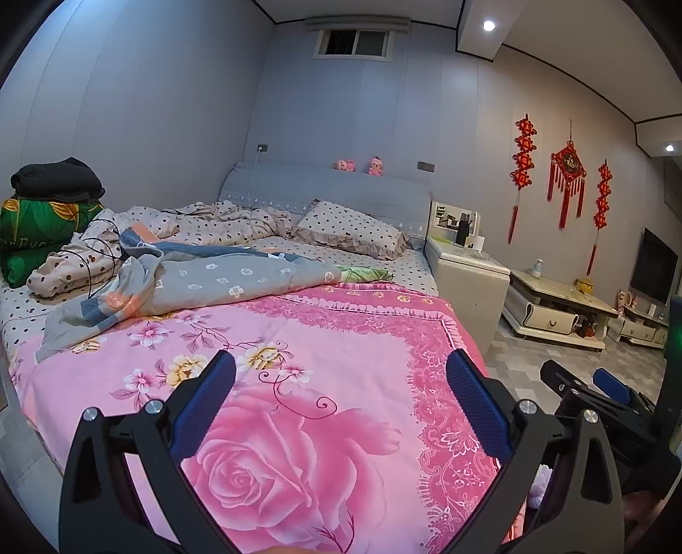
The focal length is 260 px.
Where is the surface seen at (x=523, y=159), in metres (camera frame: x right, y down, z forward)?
(1.842, -1.195, 1.993)

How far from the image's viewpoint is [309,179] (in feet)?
7.575

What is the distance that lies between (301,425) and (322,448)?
53mm

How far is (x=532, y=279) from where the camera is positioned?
1.975 meters

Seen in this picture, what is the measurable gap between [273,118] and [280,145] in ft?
1.151

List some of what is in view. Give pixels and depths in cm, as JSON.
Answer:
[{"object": "pink rose-print bedspread", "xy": [299, 384], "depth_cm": 43.6}]

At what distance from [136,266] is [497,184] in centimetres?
277.3

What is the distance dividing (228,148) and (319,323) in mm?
2484

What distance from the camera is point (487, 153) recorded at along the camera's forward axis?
6.835 ft

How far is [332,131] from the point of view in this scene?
2369 millimetres

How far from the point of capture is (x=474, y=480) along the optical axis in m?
0.234

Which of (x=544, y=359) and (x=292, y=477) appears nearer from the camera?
(x=292, y=477)

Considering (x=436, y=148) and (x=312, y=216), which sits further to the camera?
(x=436, y=148)

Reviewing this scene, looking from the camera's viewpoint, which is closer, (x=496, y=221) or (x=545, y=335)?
(x=545, y=335)

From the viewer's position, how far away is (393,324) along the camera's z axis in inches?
27.72

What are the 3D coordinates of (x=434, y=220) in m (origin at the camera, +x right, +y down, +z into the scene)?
(0.800, -0.494, 2.155)

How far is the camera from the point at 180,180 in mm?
1827

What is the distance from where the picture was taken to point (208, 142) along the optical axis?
200.3 centimetres
